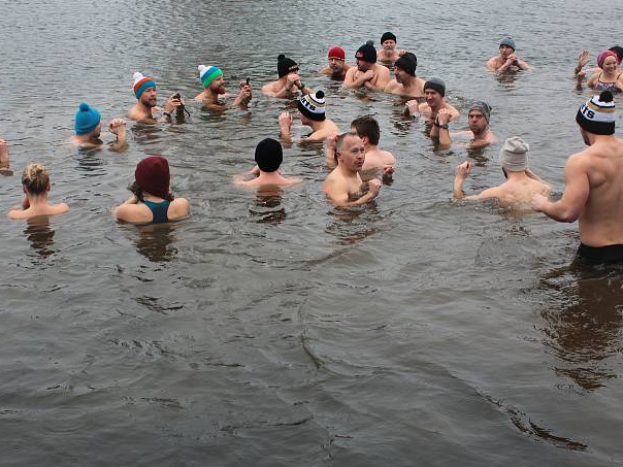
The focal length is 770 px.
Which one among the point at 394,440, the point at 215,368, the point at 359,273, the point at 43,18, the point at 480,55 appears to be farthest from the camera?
the point at 43,18

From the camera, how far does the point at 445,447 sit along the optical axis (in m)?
5.77

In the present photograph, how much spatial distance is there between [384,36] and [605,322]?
1515cm

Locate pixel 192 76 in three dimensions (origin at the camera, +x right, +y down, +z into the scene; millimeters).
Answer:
(-3006, -3955, 19587)

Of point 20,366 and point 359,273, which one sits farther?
point 359,273

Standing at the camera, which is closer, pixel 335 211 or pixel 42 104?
pixel 335 211

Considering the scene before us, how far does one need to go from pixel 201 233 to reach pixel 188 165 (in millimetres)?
2965

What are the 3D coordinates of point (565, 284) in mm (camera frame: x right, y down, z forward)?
(2720, 541, 8246)

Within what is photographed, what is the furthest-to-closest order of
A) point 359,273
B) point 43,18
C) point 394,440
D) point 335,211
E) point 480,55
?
point 43,18 → point 480,55 → point 335,211 → point 359,273 → point 394,440

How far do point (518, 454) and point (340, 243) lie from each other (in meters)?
4.42

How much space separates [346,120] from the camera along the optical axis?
51.9 feet

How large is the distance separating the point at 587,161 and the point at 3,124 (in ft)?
38.4

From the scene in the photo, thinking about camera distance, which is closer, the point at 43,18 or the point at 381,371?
the point at 381,371

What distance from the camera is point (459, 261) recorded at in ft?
29.8

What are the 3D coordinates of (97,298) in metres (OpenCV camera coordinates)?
(-2.31, 0.70, 8.35)

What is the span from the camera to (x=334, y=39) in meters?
24.7

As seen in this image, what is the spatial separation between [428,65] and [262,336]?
15.1 meters

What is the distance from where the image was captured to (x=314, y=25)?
2708 centimetres

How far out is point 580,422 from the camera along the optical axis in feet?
19.7

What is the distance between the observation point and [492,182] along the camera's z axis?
39.1 feet

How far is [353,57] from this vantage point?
22.2 m

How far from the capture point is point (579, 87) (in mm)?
18693

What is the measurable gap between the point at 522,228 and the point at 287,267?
3148 mm
